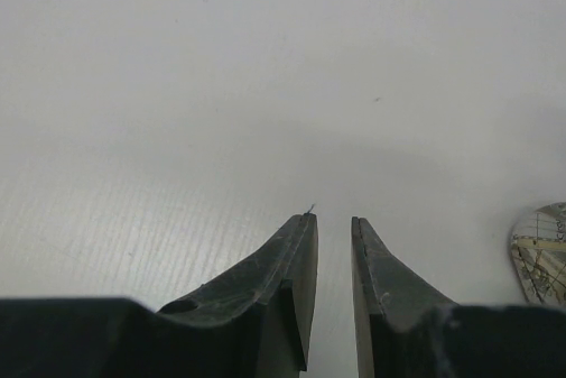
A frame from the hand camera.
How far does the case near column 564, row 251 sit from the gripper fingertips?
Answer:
That's about 15.8 cm.
